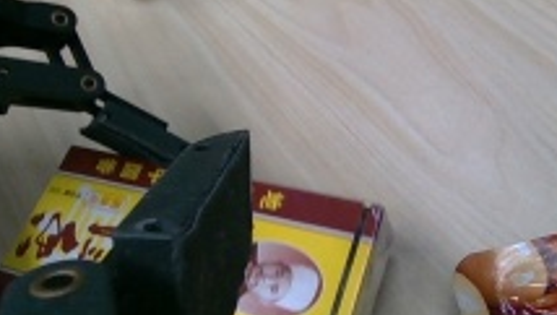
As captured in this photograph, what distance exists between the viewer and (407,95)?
223 mm

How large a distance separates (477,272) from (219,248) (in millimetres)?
115

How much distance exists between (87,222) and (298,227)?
0.251 ft

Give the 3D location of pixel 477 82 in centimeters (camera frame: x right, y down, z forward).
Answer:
(7.9, -3.0, 21.6)

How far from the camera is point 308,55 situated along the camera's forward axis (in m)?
0.249

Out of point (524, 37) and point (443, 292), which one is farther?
point (524, 37)

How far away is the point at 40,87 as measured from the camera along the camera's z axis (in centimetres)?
18.8

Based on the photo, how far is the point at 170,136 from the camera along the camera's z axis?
0.204 metres

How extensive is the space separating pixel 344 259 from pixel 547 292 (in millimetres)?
62

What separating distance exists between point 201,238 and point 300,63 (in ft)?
0.595

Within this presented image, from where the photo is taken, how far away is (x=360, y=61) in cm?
23.9

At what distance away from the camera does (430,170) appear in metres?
0.202

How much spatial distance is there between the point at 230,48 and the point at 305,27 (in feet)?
0.120

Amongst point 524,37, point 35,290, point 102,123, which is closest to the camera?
point 35,290

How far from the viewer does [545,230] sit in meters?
0.179

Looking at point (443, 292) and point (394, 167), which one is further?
point (394, 167)

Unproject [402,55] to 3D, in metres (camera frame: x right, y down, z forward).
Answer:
(0.053, -0.043, 0.234)

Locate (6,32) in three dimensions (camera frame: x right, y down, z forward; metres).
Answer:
(-0.088, -0.041, 0.196)

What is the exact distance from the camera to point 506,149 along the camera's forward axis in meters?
0.198

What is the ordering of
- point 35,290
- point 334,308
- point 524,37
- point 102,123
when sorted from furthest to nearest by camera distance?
point 524,37, point 102,123, point 334,308, point 35,290

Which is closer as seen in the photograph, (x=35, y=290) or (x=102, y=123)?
(x=35, y=290)

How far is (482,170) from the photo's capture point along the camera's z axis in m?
0.196

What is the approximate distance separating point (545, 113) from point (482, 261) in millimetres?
67
